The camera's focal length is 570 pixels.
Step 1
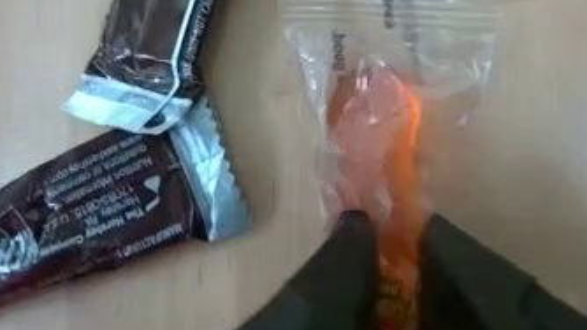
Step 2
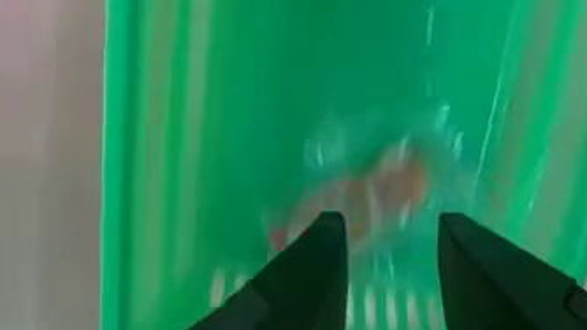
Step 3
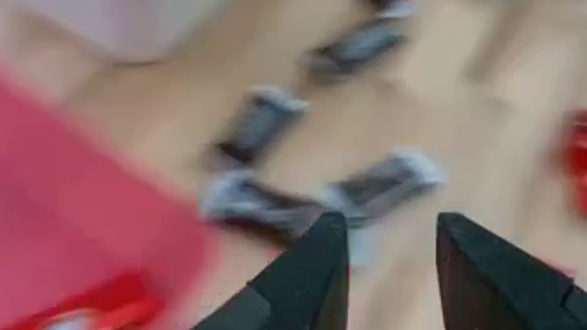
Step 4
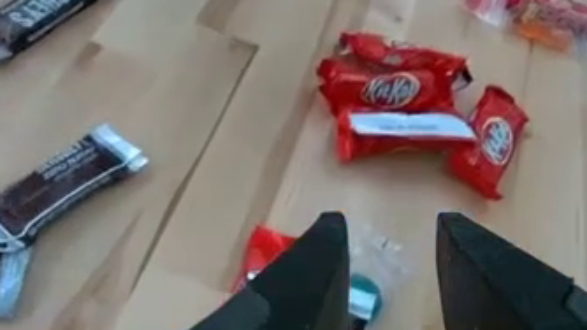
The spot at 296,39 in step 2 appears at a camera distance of 16.8 centimeters.
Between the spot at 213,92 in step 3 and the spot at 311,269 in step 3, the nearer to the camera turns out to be the spot at 311,269 in step 3.
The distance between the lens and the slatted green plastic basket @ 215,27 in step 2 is 16.5 centimeters.
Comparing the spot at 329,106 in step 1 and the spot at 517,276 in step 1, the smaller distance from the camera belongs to the spot at 517,276 in step 1.
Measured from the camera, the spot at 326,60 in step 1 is 11.9 centimeters away.
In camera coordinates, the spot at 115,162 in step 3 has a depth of 24.2 centimeters.
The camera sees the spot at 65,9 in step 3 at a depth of 33.6 centimeters.
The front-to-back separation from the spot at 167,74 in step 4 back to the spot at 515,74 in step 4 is 6.1 centimeters.
